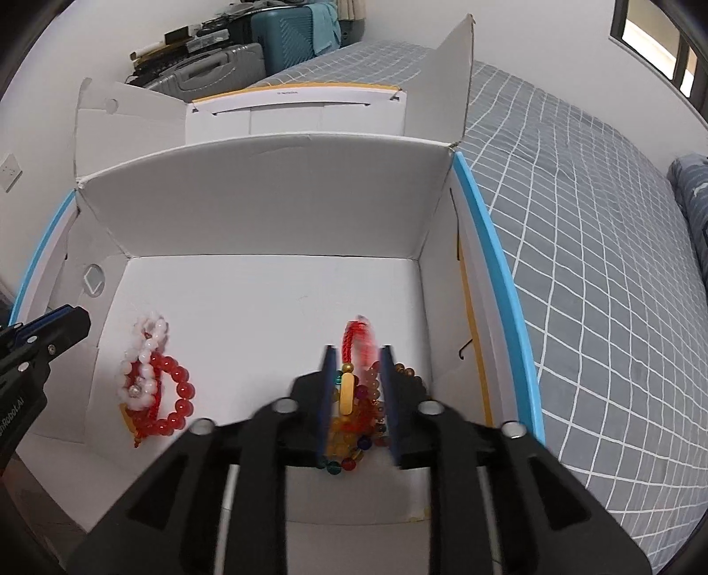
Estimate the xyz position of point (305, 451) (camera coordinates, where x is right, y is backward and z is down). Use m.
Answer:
(-0.015, -0.064, 0.045)

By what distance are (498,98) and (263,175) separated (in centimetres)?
78.5

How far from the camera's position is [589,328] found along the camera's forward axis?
0.217 m

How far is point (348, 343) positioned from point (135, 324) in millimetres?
207

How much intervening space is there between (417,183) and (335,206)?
6.2cm

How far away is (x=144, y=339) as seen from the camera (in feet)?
0.601

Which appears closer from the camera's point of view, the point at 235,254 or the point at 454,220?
the point at 454,220

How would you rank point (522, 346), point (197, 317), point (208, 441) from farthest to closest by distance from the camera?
point (197, 317) → point (522, 346) → point (208, 441)

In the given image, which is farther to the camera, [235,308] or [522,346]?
[235,308]

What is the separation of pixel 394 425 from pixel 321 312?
0.148 m

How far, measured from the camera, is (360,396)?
6.82 inches

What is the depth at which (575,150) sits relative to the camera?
48.9cm

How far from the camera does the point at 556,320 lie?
22.0 centimetres

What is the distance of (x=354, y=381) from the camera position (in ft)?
0.571

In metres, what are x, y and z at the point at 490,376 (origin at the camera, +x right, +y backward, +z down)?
(0.055, -0.103, 0.038)

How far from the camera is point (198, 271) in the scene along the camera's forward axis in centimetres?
22.9

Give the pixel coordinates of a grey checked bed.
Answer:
(597, 265)

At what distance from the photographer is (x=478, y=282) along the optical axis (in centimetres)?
12.0
